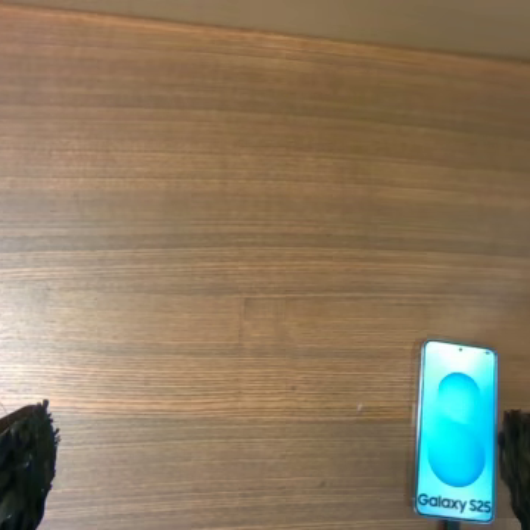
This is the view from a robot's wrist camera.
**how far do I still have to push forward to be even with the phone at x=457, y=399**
Around 25.8 centimetres forward.

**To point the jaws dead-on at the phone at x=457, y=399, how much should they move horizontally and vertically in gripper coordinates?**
Go 15.2 centimetres to the right and 22.0 centimetres down.

